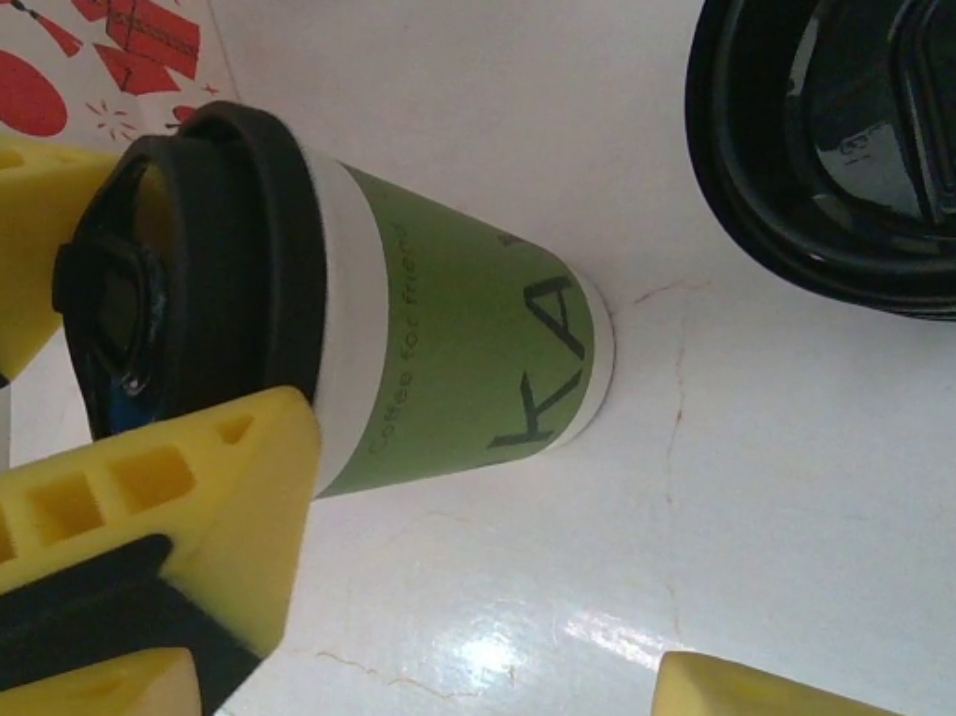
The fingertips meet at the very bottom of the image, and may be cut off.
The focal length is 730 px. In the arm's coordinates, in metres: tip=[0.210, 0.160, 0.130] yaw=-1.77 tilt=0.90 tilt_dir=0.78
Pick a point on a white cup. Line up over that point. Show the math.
White cup: at (457, 351)
Spot straight below the gripper: (783, 560)
Gap right in the image ≈ -0.039 m
Gap up in the image ≈ 0.048 m
Image right, in the arm's axes = (cos(yaw), sin(yaw)) = (cos(-1.77), sin(-1.77)) = (-0.198, -0.980)
Image up, in the arm's axes = (-sin(yaw), cos(yaw)) = (0.980, -0.198)
Move = gap right * image right + gap up * image up = -0.039 * (-0.198, -0.980) + 0.048 * (0.980, -0.198) = (0.055, 0.029) m
New position = tip + move = (0.210, 0.160) + (0.055, 0.029) = (0.265, 0.189) m
Distance to move = sqrt(0.055^2 + 0.029^2) = 0.062 m
Lined up to begin with (within 0.02 m)? 0.062 >= 0.02, so no
